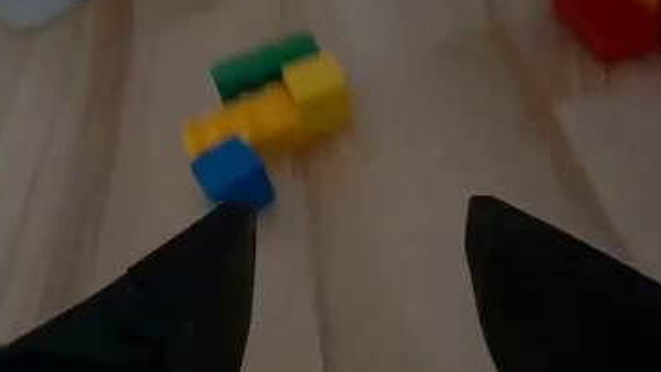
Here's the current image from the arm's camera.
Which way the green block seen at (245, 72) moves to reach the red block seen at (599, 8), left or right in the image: right.
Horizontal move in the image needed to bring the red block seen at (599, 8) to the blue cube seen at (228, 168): left.
